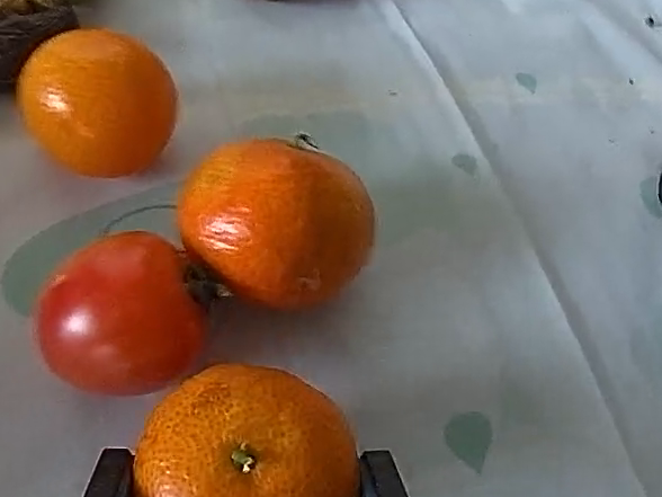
Input: Assuming the lens faces north, is the mandarin near 249,460 west or east of the red tomato near 117,317?
Output: east
Input: Of the mandarin near 249,460 or the red tomato near 117,317, which would a left-moving sweep hit last?
Output: the red tomato
